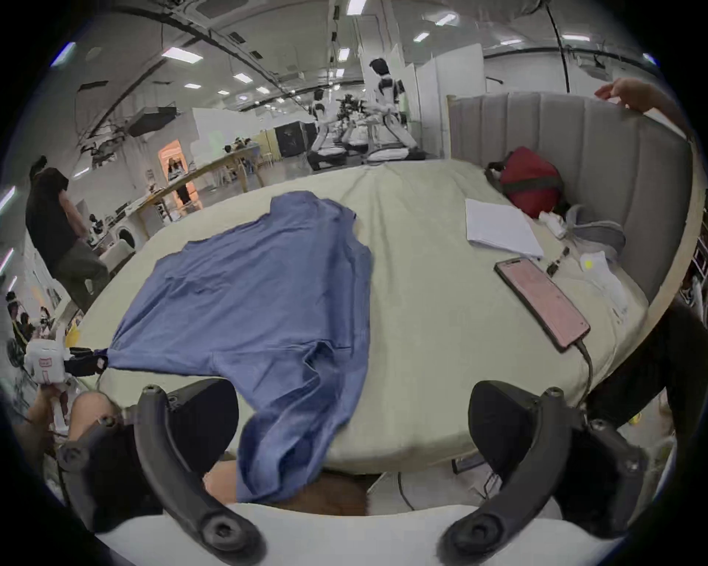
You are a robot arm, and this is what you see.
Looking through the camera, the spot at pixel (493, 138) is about 21 in away.
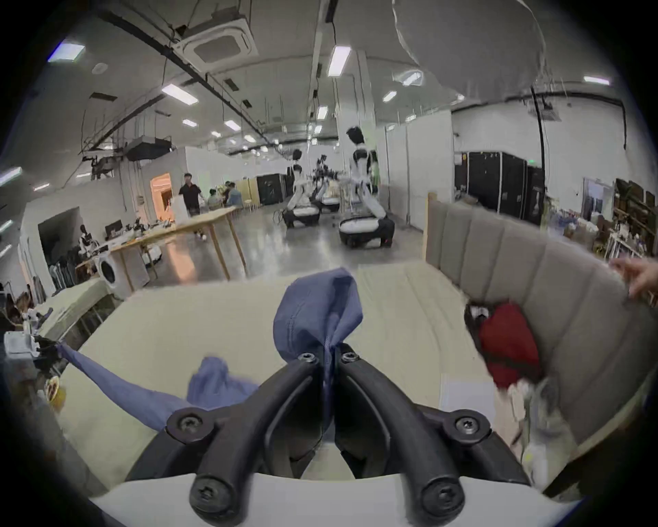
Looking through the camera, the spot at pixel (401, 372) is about 17 in away.
